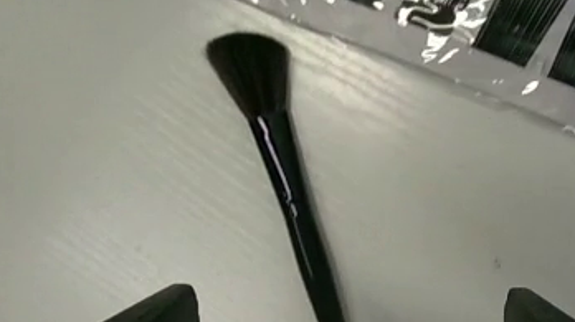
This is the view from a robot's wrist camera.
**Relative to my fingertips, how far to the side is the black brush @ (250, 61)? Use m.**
Left: 0.040 meters.

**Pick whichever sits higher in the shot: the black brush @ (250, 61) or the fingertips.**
The black brush @ (250, 61).

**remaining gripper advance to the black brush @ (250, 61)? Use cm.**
About 11.7 centimeters.

